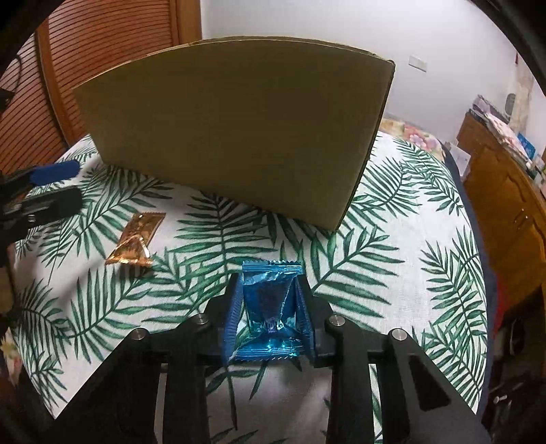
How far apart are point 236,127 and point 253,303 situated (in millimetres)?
102

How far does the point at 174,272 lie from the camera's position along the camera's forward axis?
133mm

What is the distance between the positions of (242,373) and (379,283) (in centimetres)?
10.7

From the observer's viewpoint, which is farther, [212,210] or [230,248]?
[212,210]

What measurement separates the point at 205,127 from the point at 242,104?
0.035 metres

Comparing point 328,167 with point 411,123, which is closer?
point 328,167

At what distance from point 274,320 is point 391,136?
318mm

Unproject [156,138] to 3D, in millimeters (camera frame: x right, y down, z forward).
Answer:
(-91, -72, 144)

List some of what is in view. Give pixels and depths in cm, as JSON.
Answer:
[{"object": "blue foil snack packet", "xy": [271, 304], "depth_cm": 10.9}, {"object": "cardboard box", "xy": [232, 130], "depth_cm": 11.6}, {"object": "leaf-print cloth", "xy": [392, 266], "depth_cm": 13.6}]

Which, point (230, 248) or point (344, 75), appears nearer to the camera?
point (344, 75)

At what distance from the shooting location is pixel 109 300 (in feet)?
0.377

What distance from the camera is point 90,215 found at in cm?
16.2

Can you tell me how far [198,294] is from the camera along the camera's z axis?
0.125 meters

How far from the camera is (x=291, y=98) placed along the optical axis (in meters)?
0.088

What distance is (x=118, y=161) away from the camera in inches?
7.87

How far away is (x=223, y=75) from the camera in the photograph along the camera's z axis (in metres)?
0.087

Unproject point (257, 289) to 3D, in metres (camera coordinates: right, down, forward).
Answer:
(-0.006, 0.035, 0.116)

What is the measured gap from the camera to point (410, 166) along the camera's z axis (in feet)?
0.728
